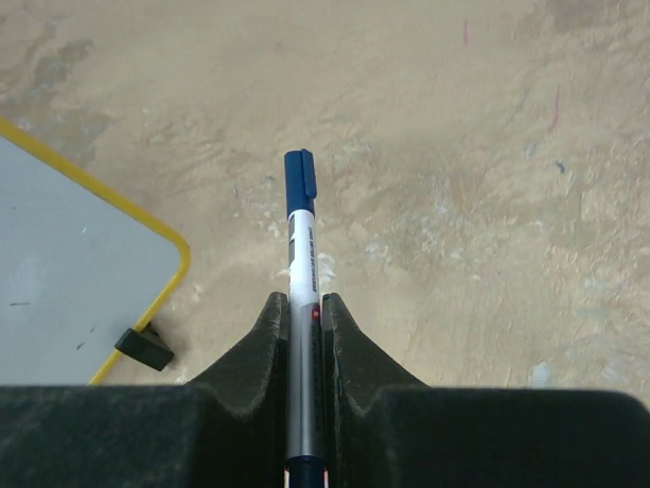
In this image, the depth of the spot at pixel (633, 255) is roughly 22 centimetres.
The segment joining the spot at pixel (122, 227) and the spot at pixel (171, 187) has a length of 9 centimetres.
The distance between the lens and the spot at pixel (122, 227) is 22 centimetres.
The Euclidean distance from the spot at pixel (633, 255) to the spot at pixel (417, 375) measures 11 centimetres.
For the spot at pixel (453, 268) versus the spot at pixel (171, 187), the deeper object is the spot at pixel (171, 187).
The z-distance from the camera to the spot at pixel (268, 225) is 27 centimetres.
